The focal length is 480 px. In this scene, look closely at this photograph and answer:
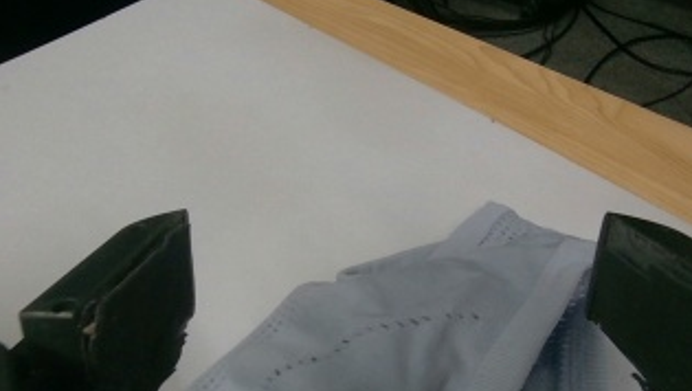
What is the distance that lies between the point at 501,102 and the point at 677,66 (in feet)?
4.331

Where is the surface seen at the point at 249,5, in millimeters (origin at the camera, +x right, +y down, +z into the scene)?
(-96, -188, 478)

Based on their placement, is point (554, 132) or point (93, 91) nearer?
point (554, 132)

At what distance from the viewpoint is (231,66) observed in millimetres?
405

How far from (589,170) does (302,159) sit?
7.36 inches

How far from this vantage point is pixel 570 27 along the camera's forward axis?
1.552m

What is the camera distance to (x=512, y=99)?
1.198 feet

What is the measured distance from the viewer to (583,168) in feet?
0.928

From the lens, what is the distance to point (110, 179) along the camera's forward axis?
328mm

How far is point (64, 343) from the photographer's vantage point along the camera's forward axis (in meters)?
0.059

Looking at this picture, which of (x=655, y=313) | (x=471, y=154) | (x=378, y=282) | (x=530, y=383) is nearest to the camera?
(x=655, y=313)

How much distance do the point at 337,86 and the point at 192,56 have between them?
148mm

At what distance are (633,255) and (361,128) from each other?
26.0 cm

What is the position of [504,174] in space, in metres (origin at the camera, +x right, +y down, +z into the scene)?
(0.095, -0.012, 0.288)

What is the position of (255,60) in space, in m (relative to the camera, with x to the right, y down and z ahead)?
(-0.076, -0.114, 0.408)

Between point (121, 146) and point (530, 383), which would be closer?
point (530, 383)

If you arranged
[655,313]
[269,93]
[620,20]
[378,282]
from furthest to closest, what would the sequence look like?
[620,20] → [269,93] → [378,282] → [655,313]

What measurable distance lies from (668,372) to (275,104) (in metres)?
0.322

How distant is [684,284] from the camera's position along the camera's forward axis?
71 mm

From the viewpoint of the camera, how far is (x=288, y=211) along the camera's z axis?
288mm

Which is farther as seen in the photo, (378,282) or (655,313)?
(378,282)

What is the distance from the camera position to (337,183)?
0.299m

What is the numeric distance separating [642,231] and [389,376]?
84mm
